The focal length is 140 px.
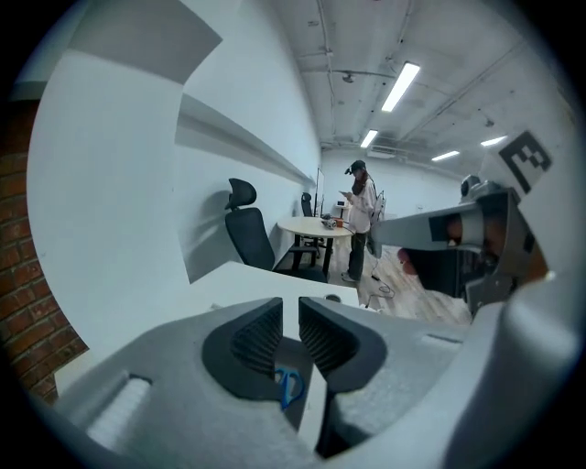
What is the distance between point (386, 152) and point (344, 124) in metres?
1.91

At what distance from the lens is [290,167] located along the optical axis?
1802mm

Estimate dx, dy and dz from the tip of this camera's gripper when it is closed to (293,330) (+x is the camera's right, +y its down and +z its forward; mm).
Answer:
(-3, 208, 218)

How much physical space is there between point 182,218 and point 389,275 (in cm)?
260.0

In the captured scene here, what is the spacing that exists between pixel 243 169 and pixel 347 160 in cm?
466.9

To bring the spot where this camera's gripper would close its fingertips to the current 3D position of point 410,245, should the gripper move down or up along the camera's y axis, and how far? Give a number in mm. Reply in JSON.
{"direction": "up", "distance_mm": 42}

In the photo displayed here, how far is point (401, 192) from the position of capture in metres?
4.19

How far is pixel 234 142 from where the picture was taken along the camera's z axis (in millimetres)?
816

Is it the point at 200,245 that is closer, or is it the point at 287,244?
the point at 200,245

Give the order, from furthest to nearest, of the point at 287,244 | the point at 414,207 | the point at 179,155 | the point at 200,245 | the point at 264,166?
the point at 414,207 > the point at 287,244 > the point at 264,166 > the point at 200,245 > the point at 179,155

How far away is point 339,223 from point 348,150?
4228 mm

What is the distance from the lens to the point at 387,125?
2773 mm

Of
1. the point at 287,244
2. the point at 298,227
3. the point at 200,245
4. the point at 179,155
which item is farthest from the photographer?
the point at 287,244

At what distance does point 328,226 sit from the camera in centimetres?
151.4

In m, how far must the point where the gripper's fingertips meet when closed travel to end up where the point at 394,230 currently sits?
0.11

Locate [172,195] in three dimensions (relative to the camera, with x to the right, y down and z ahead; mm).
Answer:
(-384, -121, 359)

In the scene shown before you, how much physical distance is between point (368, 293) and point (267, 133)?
2.01m

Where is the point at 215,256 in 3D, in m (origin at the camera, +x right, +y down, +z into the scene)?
(-0.500, 0.157, 0.840)

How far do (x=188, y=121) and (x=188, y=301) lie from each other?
2.592ft

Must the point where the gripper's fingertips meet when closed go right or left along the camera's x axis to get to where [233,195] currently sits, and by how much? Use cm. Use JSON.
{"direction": "left", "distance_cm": 32.2}

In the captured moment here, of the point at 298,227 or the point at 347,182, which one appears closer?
the point at 298,227

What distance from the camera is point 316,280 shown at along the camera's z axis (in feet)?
3.66

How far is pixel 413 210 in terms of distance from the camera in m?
4.21

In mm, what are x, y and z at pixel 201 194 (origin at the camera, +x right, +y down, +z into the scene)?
(-490, -210, 667)

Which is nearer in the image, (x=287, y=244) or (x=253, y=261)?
(x=253, y=261)

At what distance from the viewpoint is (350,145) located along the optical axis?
4.03 m

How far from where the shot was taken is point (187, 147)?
51.3cm
